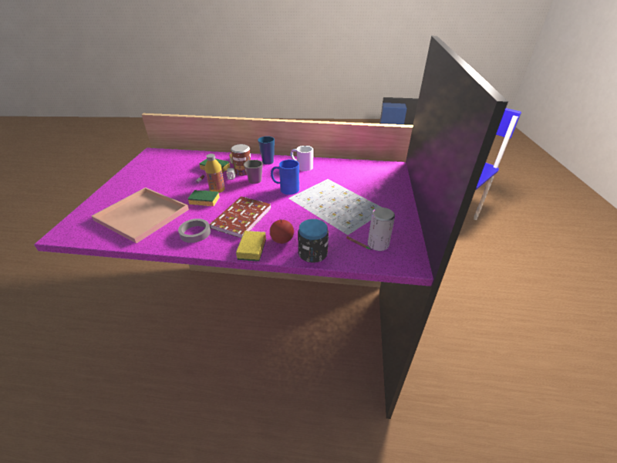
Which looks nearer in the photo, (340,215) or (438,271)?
(438,271)

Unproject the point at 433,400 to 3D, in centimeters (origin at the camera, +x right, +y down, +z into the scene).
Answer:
(58.4, 78.5, 154.3)

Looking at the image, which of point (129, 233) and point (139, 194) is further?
point (139, 194)

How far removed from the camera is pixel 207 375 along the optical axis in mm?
1634

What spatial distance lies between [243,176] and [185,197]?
254 mm

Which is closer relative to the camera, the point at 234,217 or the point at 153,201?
the point at 234,217

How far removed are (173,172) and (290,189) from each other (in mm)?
535

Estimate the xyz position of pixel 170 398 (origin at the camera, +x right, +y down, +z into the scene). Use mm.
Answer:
(-643, 779, 1546)

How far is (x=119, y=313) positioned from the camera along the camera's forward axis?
1.92 meters

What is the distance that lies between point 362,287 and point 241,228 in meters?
1.20

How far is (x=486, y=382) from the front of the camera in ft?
5.28

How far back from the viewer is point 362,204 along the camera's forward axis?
3.988 feet

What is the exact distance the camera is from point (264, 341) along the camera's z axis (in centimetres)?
178.1

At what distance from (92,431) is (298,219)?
4.306 feet

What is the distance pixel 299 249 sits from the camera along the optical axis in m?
0.97

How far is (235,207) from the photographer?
45.99 inches

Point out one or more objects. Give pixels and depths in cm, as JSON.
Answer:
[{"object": "jar", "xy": [312, 240], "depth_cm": 92.3}, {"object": "sponge", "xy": [203, 197], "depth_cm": 120.2}, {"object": "can", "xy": [240, 158], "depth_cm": 132.6}, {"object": "bottle", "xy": [214, 174], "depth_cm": 122.5}]

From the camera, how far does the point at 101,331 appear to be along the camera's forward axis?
5.998 feet
